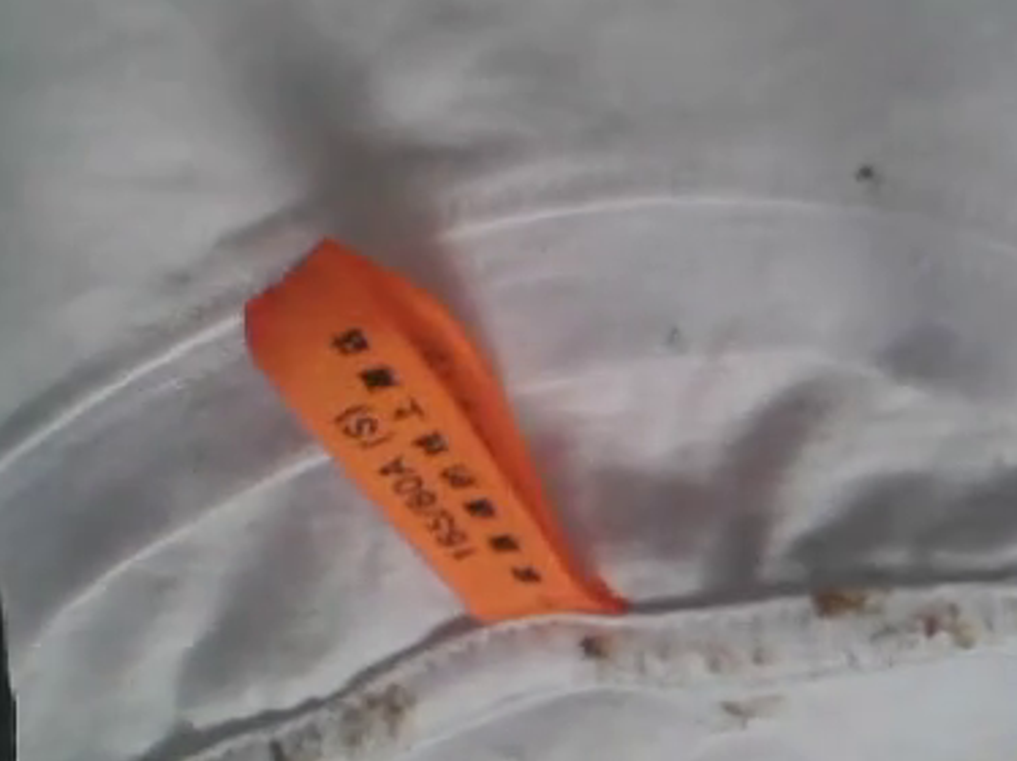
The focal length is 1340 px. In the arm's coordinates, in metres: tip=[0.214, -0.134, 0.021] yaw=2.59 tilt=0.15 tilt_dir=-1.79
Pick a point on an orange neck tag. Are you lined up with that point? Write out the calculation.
Orange neck tag: at (420, 428)
Going straight down, the gripper lands at: (537, 566)
Offset right in the image ≈ -0.011 m
Offset up in the image ≈ 0.017 m
Image right, in the arm's axes = (cos(yaw), sin(yaw)) = (cos(2.59), sin(2.59)) = (-0.852, 0.524)
Image up, in the arm's axes = (-sin(yaw), cos(yaw)) = (-0.524, -0.852)
Move = offset right × image right + offset up × image up = -0.011 × (-0.852, 0.524) + 0.017 × (-0.524, -0.852) = (0.000, -0.020) m
Goal = tip + move = (0.214, -0.134) + (0.000, -0.020) = (0.214, -0.154) m
Length of the move = √(0.000² + (-0.020)²) = 0.02000 m
Lined up (within 0.02 m)? 0.02000 ≥ 0.02, so no
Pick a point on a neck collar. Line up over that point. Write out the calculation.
Neck collar: at (757, 645)
Going straight down, the gripper lands at: (537, 566)
Offset right in the image ≈ 0.024 m
Offset up in the image ≈ -0.010 m
Image right, in the arm's axes = (cos(yaw), sin(yaw)) = (cos(2.59), sin(2.59)) = (-0.852, 0.524)
Image up, in the arm's axes = (-sin(yaw), cos(yaw)) = (-0.524, -0.852)
Move = offset right × image right + offset up × image up = 0.024 × (-0.852, 0.524) + (-0.010) × (-0.524, -0.852) = (-0.015, 0.021) m
Goal = tip + move = (0.214, -0.134) + (-0.015, 0.021) = (0.199, -0.113) m
Length of the move = √((-0.015)² + 0.021²) = 0.026 m
Lined up to begin with (within 0.02 m)? 0.026 ≥ 0.02, so no
